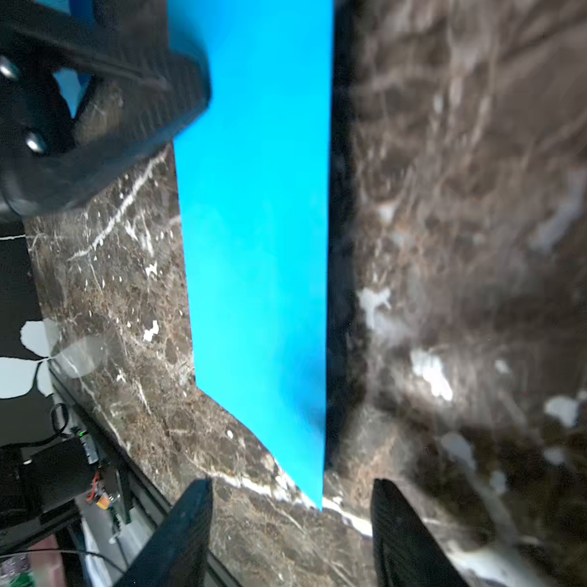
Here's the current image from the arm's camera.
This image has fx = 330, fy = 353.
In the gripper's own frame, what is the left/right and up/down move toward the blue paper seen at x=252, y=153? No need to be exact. Move the gripper 1 cm to the left and 8 cm up.
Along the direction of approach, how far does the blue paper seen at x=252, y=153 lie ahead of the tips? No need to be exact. 7 cm from the fingertips.
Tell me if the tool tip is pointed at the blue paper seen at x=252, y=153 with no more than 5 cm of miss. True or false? False
